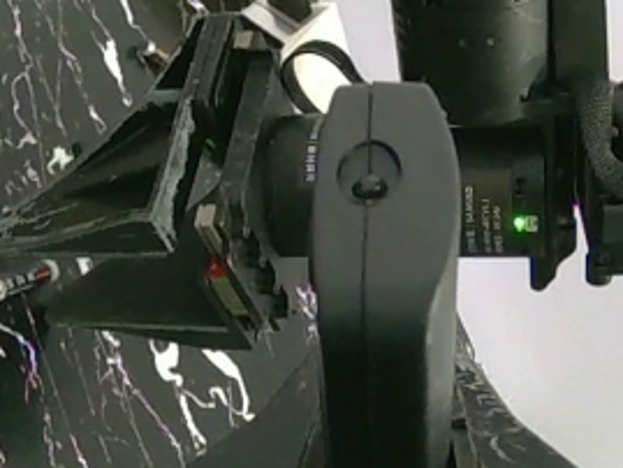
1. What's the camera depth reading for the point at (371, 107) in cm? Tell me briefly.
The depth is 8.5 cm.
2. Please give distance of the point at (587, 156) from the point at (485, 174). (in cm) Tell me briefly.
Estimated: 3.9 cm.
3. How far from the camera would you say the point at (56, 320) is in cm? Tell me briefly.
Its depth is about 37.6 cm.
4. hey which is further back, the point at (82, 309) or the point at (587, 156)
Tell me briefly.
I'd go with the point at (82, 309).
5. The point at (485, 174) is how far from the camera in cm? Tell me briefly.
About 32.6 cm from the camera.
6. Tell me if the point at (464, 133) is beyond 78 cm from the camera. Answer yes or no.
No.
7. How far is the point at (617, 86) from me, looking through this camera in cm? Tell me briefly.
34.0 cm from the camera.
